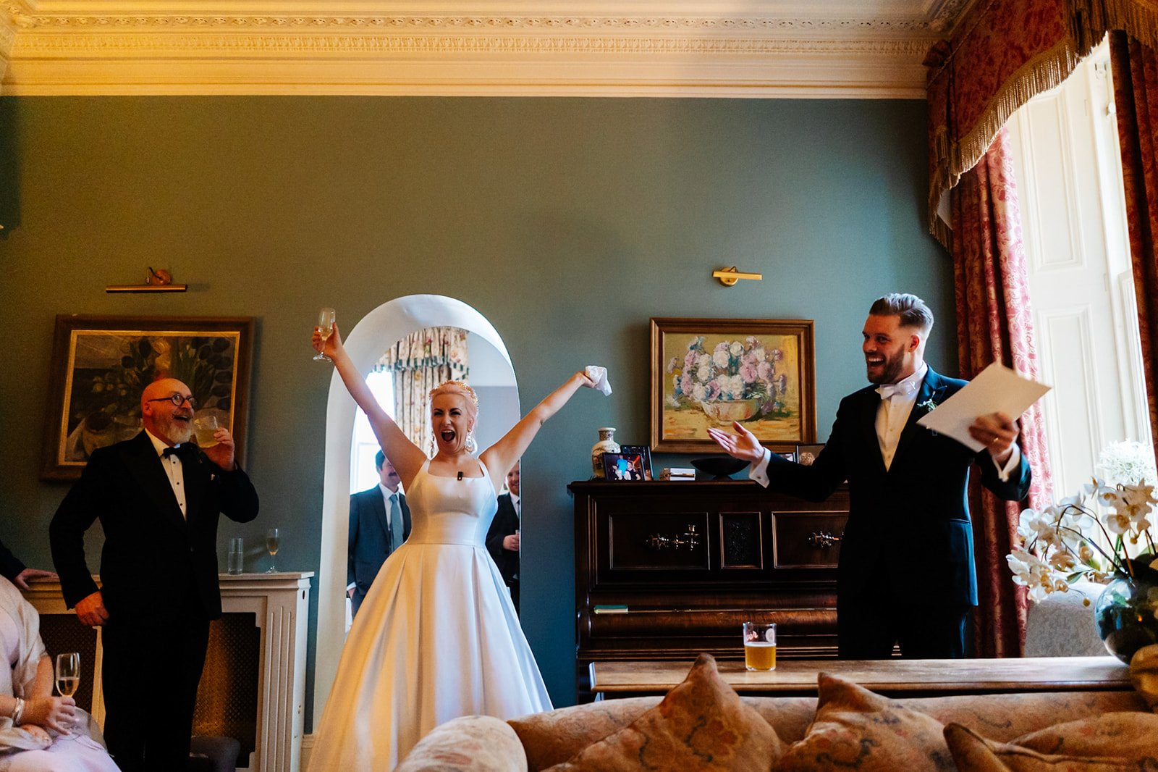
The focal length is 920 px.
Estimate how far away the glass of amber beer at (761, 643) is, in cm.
223.6
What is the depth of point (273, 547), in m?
4.33
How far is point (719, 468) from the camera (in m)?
4.18
